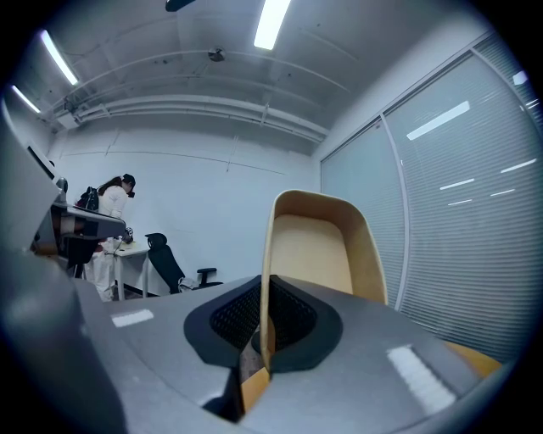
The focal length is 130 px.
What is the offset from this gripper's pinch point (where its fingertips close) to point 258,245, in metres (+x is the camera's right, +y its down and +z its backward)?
(-0.159, 0.340, -1.529)

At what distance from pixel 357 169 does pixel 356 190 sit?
20.8 cm

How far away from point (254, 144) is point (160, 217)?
1.679 meters

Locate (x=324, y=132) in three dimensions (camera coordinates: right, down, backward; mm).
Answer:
(750, -1162, -1554)

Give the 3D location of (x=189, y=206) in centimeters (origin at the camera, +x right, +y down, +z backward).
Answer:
(-104.7, -11.2, -149.2)

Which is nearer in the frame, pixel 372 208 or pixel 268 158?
pixel 372 208

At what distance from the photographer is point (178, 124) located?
60.99 inches

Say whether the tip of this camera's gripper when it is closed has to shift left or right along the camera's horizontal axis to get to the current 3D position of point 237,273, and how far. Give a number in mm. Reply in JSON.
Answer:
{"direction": "left", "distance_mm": 427}

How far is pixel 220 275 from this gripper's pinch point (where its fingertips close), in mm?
1677

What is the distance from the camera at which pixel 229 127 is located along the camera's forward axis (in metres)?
1.757

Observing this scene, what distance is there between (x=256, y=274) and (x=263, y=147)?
1.844 m

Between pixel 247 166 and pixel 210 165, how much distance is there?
51.0 cm

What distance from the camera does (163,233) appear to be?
53.70 inches

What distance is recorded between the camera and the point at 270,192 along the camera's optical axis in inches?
69.54

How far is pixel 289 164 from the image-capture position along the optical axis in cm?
190.4

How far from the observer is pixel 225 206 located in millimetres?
1604

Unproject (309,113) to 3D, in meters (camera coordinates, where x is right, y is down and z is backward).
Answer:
(0.665, -1.784, -1.853)

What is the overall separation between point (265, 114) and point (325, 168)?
1052 mm

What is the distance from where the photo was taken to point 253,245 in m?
1.621

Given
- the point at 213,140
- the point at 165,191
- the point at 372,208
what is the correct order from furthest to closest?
the point at 213,140 → the point at 165,191 → the point at 372,208

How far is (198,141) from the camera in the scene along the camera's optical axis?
1.614 meters

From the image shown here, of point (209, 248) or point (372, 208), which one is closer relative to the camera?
point (372, 208)

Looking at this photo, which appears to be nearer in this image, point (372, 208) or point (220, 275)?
point (372, 208)

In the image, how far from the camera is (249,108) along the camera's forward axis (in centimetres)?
131.1

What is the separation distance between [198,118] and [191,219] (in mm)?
1656

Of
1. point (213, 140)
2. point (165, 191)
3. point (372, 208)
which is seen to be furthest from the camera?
point (213, 140)

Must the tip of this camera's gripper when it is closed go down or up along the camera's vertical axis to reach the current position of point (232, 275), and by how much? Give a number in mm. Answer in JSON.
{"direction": "down", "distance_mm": 712}
